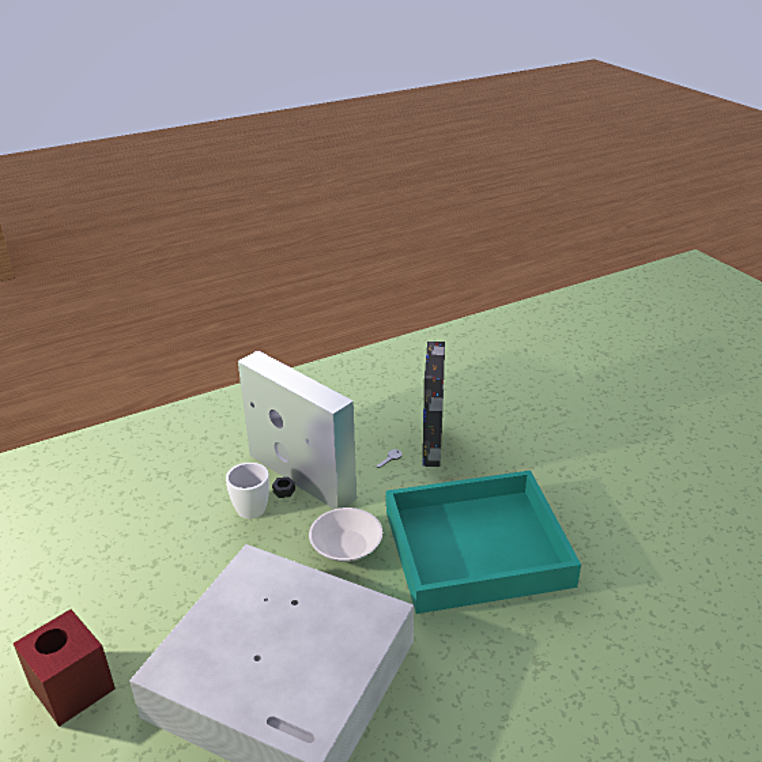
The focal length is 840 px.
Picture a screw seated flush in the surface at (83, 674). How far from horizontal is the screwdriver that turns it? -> 0°
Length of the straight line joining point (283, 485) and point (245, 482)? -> 56 mm
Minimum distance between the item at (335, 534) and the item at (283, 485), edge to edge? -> 79 mm
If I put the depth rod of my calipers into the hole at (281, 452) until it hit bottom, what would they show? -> 4 mm
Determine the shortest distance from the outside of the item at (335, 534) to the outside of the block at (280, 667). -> 49 mm
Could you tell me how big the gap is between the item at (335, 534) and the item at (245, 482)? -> 75 mm
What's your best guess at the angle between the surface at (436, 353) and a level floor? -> 1°
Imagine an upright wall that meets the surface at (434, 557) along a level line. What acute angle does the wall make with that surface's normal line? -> 0°
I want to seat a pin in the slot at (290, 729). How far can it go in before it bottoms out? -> 6 mm
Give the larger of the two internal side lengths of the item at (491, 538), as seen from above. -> 176 mm
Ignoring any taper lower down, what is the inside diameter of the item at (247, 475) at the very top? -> 47 mm
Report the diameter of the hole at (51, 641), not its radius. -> 31 mm
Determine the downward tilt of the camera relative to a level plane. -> 34°
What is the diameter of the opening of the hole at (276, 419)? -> 27 mm
